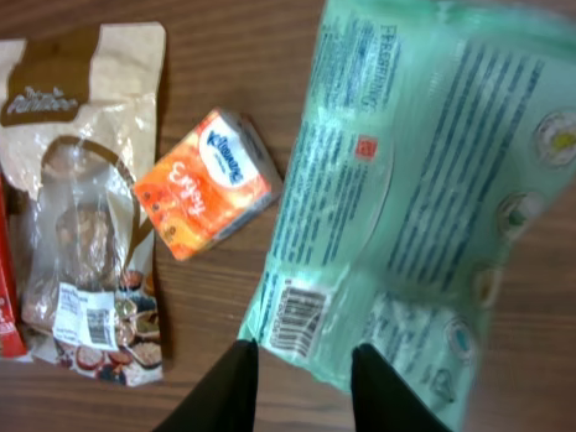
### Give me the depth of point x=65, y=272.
Around 26.3 cm.

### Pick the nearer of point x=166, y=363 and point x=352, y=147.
Point x=352, y=147.

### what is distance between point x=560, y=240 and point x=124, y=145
Around 24.2 cm.

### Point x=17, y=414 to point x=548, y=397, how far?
Around 39.5 cm.

